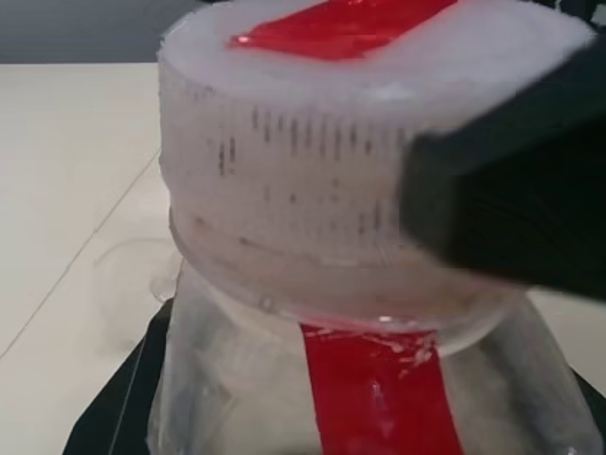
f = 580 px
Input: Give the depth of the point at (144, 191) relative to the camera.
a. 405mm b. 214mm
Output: a. 405mm
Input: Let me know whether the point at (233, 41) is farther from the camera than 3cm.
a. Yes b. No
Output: a. Yes
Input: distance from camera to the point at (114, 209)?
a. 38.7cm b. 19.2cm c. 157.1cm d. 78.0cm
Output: a. 38.7cm
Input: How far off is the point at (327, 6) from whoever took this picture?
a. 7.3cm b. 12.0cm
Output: a. 7.3cm
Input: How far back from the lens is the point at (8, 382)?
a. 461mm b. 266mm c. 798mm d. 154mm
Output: b. 266mm
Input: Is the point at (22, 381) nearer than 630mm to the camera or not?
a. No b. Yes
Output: b. Yes
